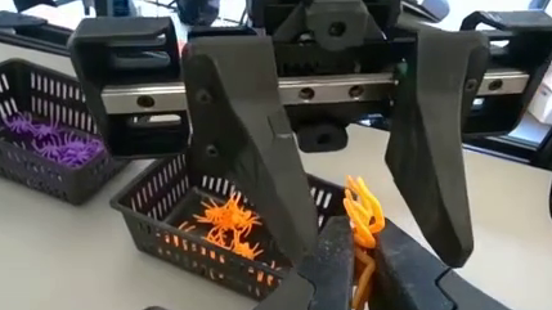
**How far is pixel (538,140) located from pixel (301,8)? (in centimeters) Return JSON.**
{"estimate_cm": 48.5}

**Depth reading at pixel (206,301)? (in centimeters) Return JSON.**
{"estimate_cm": 29.5}

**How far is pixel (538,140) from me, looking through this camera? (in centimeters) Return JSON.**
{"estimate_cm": 51.2}

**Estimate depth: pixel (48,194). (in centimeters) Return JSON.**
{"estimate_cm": 34.8}

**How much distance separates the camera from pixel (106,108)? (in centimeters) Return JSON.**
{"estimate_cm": 15.5}

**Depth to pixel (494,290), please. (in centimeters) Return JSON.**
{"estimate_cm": 35.2}

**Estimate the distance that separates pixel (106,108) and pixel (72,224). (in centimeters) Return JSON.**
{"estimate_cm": 21.2}

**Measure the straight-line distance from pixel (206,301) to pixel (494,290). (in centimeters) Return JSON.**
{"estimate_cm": 24.9}

